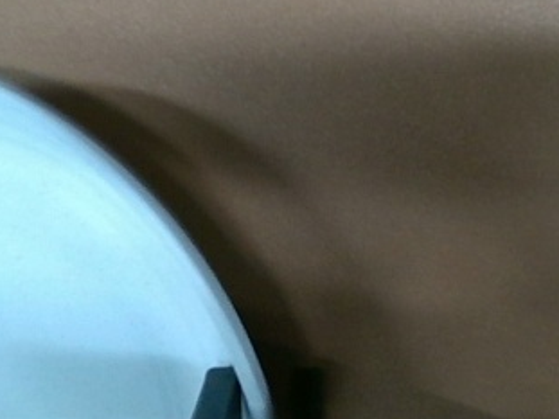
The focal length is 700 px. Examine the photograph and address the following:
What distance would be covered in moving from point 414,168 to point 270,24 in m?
0.04

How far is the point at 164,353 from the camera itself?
18.0cm

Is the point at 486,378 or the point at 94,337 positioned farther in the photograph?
the point at 94,337

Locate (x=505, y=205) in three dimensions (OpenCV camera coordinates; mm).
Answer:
(46, -1, 140)

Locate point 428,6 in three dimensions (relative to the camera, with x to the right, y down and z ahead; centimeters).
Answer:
(3.0, -4.1, 13.7)

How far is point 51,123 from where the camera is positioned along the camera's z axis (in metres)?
0.17

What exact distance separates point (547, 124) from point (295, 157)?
0.177ft

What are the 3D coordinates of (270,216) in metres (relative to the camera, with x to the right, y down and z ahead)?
(-0.002, 0.001, 0.161)

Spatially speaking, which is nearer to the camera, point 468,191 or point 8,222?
point 468,191

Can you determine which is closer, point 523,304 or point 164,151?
point 523,304

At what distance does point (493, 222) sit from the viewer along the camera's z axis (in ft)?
0.46

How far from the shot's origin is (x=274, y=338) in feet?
0.55

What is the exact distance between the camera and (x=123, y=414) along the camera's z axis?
190 millimetres

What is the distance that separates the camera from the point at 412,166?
0.478ft

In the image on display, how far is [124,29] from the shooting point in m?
0.17

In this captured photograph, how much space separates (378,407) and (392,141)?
0.06 metres

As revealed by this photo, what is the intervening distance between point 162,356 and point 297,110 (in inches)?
2.87

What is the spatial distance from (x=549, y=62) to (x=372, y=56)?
35 millimetres

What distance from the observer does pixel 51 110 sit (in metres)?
0.17

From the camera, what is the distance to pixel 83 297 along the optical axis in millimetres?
186

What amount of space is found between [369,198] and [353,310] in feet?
0.09
